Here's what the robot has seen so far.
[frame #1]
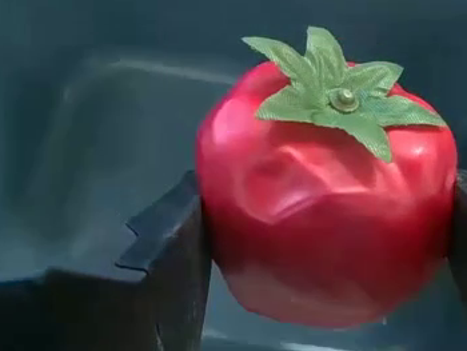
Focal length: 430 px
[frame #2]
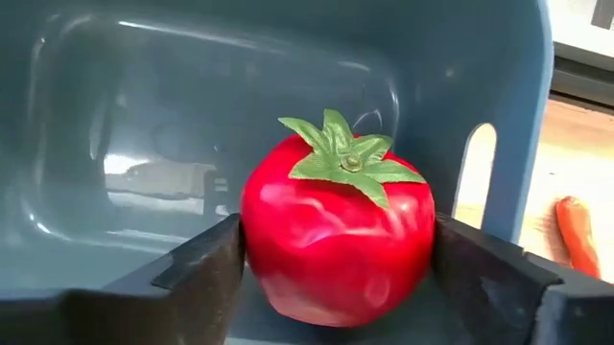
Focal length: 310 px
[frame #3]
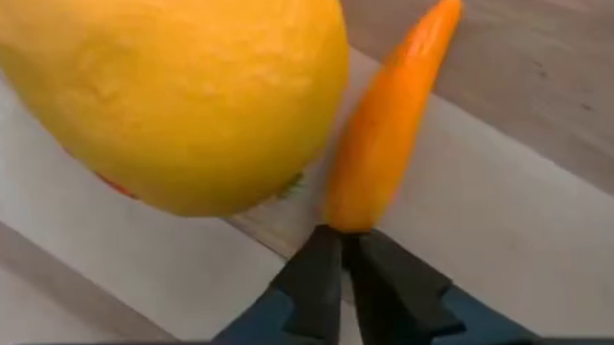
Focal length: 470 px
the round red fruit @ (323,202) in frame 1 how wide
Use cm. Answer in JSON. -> {"answer_cm": 5.5}
